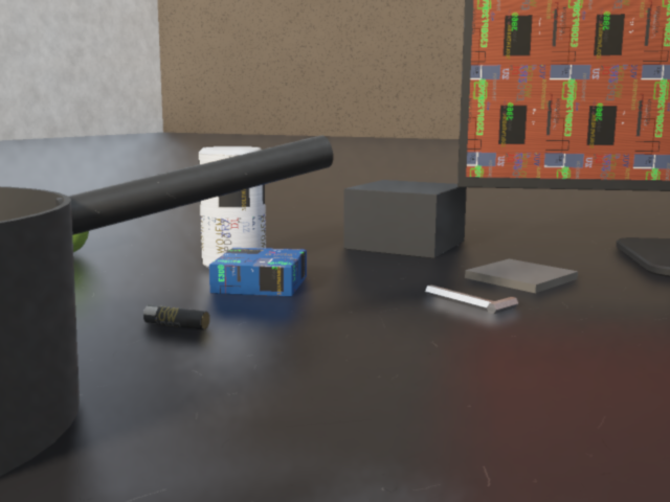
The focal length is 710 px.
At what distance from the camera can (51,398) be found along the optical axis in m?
0.346

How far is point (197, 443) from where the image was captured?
35.0cm

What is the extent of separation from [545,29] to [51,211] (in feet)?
1.902

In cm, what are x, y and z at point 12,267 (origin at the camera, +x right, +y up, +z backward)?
(-14.3, -0.7, -31.1)

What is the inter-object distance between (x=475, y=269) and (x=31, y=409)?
46.2cm

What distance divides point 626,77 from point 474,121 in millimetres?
161

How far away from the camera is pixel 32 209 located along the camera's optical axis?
0.424 metres

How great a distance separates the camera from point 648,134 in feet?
2.455

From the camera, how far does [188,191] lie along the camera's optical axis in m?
0.417

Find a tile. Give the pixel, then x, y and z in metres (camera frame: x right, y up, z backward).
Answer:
[521, 275], at (0.177, -0.023, -0.670)

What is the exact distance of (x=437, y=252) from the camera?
78.5cm

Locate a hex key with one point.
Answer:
[472, 300]

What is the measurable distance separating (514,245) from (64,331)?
61.6cm

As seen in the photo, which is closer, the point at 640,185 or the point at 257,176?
the point at 257,176

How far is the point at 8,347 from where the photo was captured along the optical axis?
31.5 cm

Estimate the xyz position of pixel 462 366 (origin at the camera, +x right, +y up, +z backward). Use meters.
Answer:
(0.082, -0.075, -0.456)

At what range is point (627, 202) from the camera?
4.095 feet

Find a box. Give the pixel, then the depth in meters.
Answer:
[258, 272], 0.619 meters
